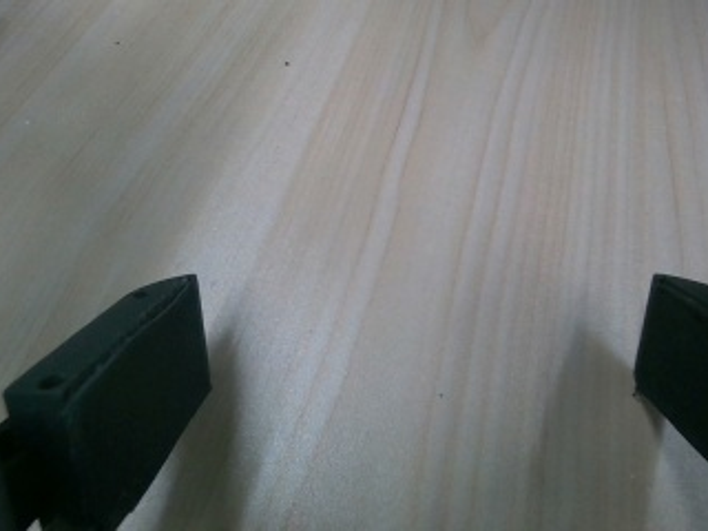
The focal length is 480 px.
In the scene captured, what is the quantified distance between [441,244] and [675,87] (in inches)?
3.56

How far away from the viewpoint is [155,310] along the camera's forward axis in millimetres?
72

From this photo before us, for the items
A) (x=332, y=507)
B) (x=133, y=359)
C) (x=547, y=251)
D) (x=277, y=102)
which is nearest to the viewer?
(x=133, y=359)

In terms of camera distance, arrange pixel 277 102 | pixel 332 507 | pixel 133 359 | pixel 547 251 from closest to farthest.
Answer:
pixel 133 359 < pixel 332 507 < pixel 547 251 < pixel 277 102

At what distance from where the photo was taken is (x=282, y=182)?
0.122 m

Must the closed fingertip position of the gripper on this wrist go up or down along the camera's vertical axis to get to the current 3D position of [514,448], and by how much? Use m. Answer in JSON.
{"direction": "down", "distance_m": 0.029}

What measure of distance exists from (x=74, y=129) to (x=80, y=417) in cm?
10.5

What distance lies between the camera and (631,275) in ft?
0.355

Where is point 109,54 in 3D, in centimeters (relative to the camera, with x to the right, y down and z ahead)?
(-7.3, -6.4, 14.6)

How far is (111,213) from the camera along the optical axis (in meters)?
0.119

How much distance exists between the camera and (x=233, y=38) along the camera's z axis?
14.8cm

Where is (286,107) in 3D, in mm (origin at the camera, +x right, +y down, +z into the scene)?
(-19, -44, 134)

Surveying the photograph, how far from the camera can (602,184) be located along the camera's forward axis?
0.120 meters

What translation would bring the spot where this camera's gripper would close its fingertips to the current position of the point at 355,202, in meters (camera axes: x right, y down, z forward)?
(-0.015, -0.022, 0.007)

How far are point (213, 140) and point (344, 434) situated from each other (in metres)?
0.083

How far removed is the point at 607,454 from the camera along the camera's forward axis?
0.298 ft

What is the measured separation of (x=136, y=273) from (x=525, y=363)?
89mm

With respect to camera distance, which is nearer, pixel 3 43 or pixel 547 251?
pixel 547 251

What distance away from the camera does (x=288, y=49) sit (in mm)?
145

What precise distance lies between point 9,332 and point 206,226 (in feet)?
0.154

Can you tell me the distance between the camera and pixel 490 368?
0.099 m

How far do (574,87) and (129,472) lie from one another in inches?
5.61

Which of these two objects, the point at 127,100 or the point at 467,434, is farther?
the point at 127,100

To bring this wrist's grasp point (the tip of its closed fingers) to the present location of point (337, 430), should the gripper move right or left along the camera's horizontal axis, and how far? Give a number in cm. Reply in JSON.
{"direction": "left", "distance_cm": 1.8}

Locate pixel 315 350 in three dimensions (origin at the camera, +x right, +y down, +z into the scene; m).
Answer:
(-0.008, 0.018, 0.102)

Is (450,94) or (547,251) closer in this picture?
(547,251)

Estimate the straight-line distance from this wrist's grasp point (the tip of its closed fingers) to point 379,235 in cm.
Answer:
1.6
